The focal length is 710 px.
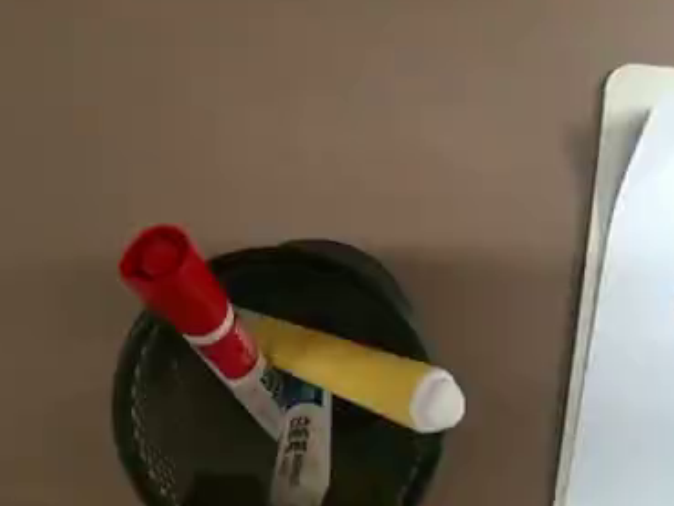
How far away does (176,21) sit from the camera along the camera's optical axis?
0.277m

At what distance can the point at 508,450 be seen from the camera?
28.0 cm

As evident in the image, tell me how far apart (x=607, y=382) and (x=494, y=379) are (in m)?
0.044

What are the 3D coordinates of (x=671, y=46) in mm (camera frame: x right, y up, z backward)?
(124, 76, -264)

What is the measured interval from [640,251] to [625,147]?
4.0 cm

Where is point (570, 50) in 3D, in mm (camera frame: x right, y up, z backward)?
(87, 76, -267)

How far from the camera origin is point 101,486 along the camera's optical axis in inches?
11.57

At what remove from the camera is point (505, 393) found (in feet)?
0.914

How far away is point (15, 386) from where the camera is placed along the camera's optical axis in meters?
0.293

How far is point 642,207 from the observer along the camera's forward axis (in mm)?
266

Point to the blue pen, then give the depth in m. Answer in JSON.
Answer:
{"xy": [291, 481], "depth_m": 0.146}

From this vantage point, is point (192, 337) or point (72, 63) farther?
point (72, 63)

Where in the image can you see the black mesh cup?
(178, 408)

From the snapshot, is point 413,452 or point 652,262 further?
point 652,262

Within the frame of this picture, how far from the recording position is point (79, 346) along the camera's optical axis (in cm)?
29.0

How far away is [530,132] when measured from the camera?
0.270 meters

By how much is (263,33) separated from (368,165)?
0.064m

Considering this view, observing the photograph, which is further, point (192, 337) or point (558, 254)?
point (558, 254)

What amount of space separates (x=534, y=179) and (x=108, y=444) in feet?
0.668

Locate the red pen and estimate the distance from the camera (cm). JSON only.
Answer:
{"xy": [192, 302], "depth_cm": 16.6}
